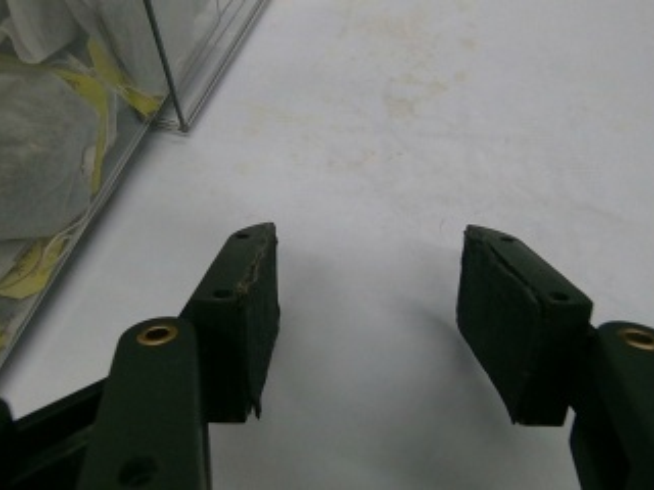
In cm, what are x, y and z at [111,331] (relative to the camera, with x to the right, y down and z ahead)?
(-4.7, 1.9, 9.6)

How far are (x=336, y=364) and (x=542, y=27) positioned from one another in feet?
0.58

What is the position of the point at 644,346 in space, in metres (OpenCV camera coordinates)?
(0.046, 0.015, 0.064)

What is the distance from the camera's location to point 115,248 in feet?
0.41

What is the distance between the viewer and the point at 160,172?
0.14 meters

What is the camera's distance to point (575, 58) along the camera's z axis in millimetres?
177

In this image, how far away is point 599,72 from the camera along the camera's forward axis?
17.3cm

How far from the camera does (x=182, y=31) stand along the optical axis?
0.14 meters

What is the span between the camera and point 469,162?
0.14m

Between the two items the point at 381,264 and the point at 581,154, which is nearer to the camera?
the point at 381,264

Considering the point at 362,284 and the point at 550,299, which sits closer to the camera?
the point at 550,299

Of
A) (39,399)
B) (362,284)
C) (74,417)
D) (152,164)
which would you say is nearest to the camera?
(74,417)

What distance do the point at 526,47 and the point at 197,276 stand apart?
0.529 ft

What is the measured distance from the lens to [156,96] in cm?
13.8

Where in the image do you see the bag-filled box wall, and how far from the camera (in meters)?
(164, 76), 0.135 meters

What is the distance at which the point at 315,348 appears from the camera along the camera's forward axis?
0.10 m

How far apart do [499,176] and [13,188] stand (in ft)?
0.41

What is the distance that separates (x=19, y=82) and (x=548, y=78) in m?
0.17
